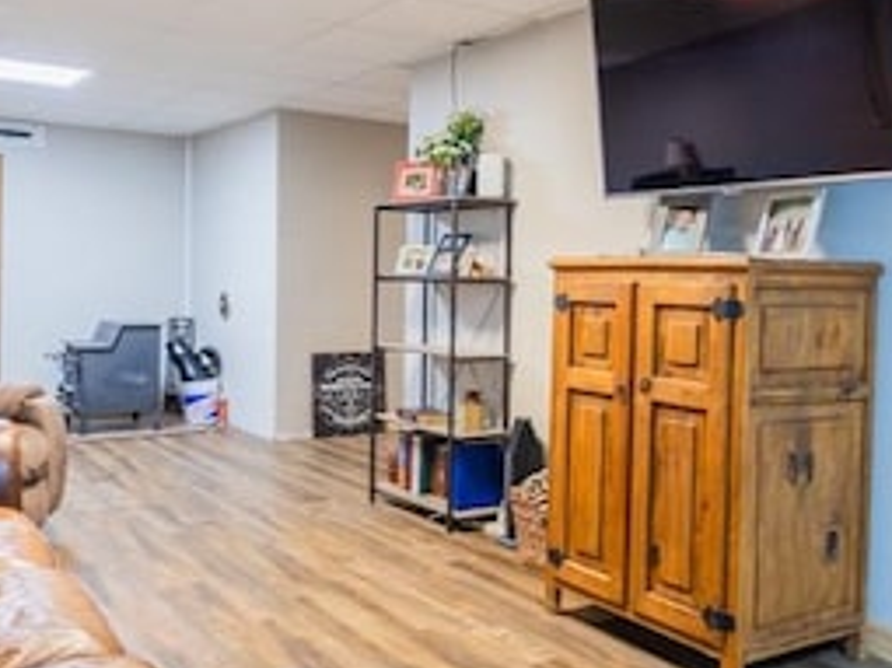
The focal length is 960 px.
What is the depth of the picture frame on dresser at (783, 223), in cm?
310.2
